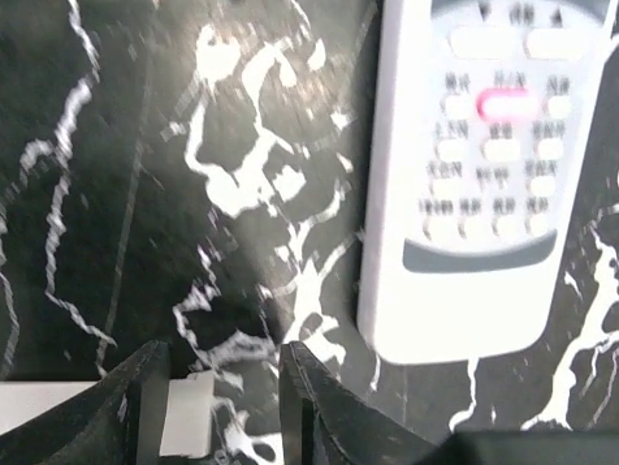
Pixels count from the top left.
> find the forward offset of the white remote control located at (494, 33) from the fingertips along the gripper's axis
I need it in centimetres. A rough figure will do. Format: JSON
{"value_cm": 4}
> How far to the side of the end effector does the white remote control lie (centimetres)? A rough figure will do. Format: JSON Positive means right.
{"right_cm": 6}
